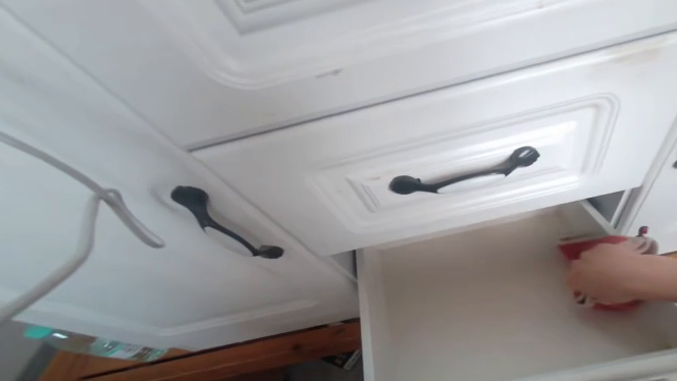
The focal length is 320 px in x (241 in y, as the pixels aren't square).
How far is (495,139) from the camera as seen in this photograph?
10.16 inches

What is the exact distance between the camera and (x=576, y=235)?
0.40 meters

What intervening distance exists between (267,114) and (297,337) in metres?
0.59

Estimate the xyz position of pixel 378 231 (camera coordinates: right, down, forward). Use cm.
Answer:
(4.7, 6.3, 36.6)

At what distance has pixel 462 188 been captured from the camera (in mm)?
263

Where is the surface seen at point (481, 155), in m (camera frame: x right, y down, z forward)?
(0.126, -0.043, 0.267)

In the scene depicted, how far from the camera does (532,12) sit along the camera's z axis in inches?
7.26

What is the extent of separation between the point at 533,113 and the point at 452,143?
70 millimetres

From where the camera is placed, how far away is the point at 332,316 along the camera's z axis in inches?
22.10

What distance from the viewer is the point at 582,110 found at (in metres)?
0.23

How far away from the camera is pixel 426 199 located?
31.3 cm

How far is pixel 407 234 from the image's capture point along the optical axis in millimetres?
378

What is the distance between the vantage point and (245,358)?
644 mm

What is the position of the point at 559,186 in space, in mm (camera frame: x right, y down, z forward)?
(236, -10, 298)

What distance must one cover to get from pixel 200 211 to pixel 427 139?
20.7cm
